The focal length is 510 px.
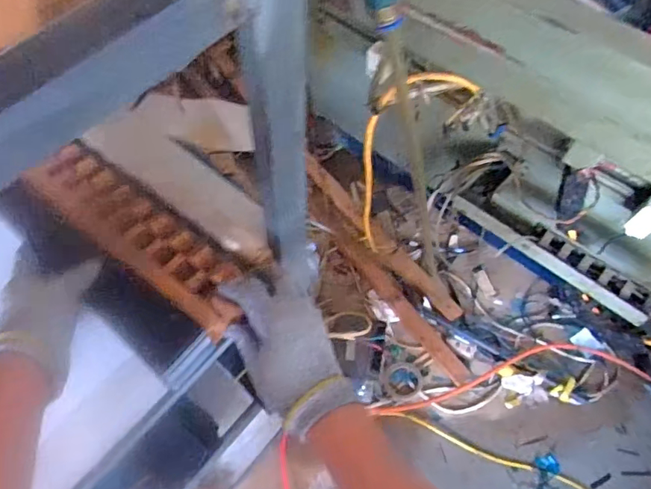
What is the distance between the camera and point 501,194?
45.87 inches

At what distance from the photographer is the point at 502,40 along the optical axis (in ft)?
2.703

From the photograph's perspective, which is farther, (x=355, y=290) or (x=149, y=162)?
(x=355, y=290)

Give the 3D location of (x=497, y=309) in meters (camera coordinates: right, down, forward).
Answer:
(0.493, 0.185, 1.453)

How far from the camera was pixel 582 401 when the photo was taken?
4.291 feet

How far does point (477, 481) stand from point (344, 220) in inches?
31.15

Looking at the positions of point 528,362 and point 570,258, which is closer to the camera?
point 570,258

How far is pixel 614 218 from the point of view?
1097 mm

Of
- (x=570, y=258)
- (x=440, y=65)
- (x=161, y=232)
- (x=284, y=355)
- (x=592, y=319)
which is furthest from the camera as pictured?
(x=592, y=319)

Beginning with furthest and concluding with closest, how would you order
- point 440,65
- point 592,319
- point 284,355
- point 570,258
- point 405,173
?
point 405,173
point 592,319
point 570,258
point 440,65
point 284,355

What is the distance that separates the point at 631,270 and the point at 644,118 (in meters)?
0.678

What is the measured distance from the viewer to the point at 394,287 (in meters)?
1.397

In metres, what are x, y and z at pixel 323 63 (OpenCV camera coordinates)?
(-0.006, -0.534, 1.495)

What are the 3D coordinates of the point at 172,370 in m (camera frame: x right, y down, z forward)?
(-0.135, 0.111, 0.447)

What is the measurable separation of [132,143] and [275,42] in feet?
1.064

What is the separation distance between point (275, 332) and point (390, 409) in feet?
2.968

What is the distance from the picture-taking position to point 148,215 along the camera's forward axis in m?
0.518

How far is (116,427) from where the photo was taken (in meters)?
0.438

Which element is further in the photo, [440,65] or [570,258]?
[570,258]

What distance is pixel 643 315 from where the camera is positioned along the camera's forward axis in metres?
1.003

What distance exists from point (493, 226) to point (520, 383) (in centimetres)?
41.7

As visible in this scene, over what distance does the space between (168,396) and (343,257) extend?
1.044 metres

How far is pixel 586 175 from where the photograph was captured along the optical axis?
911 mm
